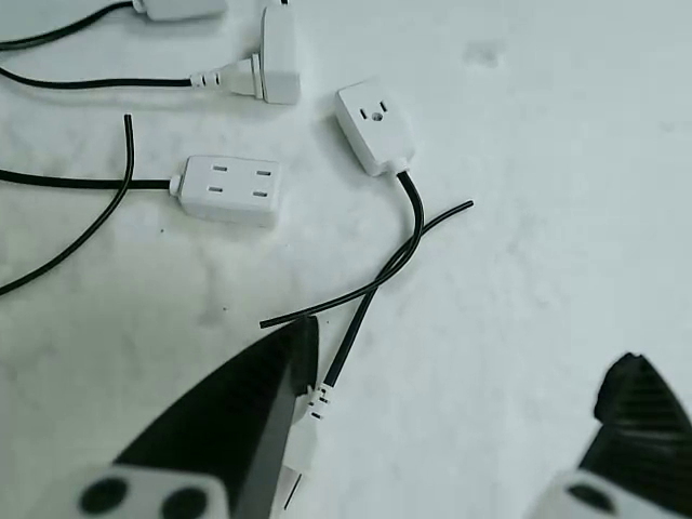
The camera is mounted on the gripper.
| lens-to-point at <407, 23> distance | 0.31 m |
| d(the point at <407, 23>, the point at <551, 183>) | 0.13 m |
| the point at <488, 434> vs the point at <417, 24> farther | the point at <417, 24> |
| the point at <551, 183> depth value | 0.28 m |
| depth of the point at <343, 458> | 0.22 m |
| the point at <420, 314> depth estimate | 0.25 m |
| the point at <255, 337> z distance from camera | 0.24 m |
